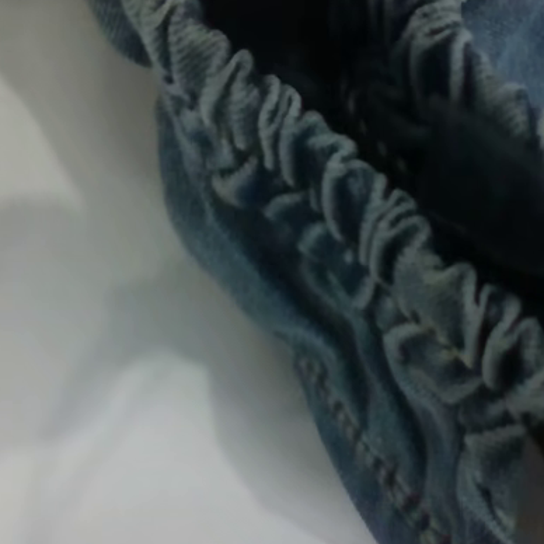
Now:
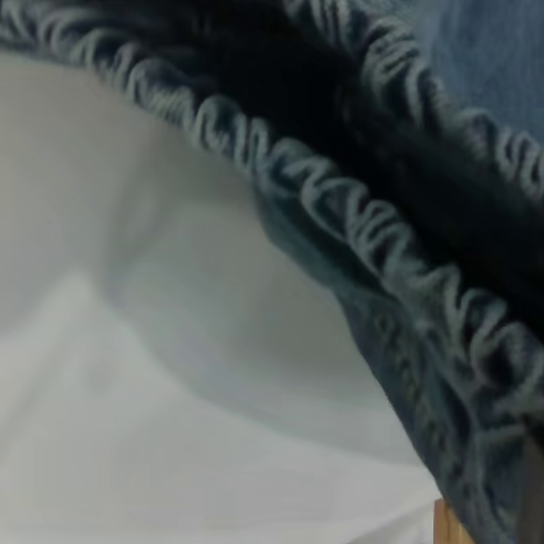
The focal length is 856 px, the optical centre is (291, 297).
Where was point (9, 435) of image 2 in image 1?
out of view
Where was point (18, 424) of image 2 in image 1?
out of view
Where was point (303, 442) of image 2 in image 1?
out of view
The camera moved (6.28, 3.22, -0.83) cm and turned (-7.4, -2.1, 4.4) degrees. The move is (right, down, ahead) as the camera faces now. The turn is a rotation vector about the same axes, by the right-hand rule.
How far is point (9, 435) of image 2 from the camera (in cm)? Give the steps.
In image 1: out of view, so can't triangulate
Depth by eye ≈ 26.2 cm
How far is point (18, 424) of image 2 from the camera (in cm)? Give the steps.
In image 1: out of view, so can't triangulate
Depth by eye ≈ 26.3 cm
